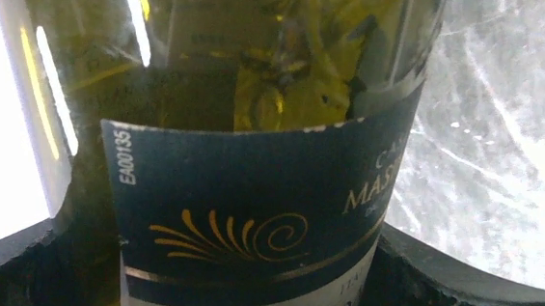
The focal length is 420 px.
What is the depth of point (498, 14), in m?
0.26
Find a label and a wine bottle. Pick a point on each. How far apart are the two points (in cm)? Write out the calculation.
Label: pixel (251, 208), depth ≈ 5.8 cm
Wine bottle: pixel (228, 35), depth ≈ 5.0 cm
Offset across the image ≈ 2.2 cm
Depth offset = 5.8 - 5.0 = 0.8 cm
Straight-line distance = √(offset across the image² + depth offset²) = √(2.2² + 0.8²) = 2.3 cm
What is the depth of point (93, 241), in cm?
7.0
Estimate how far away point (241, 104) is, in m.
0.05
